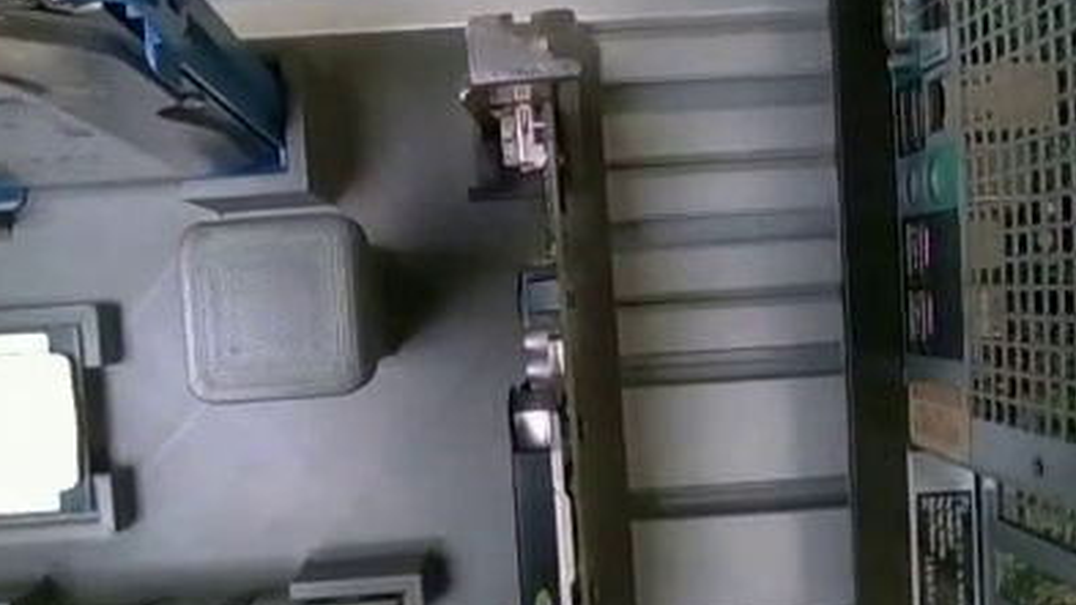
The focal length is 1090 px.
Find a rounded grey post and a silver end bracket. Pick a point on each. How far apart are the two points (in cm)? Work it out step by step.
Rounded grey post: pixel (272, 310), depth ~ 17.1 cm
Silver end bracket: pixel (518, 50), depth ~ 18.9 cm
Difference in the image plane ~ 6.0 cm
Depth difference = 18.9 - 17.1 = 1.8 cm
Distance = sqrt(difference in the image plane**2 + depth difference**2) = sqrt(6.0**2 + 1.8**2) = 6.3 cm
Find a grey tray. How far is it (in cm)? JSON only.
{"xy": [390, 450], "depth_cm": 30.9}
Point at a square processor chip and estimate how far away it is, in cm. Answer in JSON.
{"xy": [6, 425], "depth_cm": 29.3}
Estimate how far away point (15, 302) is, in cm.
30.6
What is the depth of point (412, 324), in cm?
30.8
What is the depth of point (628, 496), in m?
0.316
